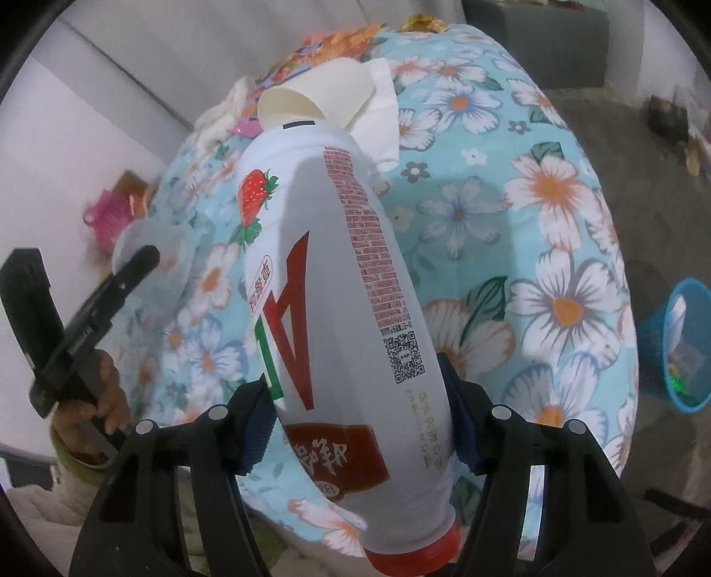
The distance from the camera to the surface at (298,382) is 0.079 metres.
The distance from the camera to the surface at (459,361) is 0.119 metres.
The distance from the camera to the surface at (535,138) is 0.139 metres.
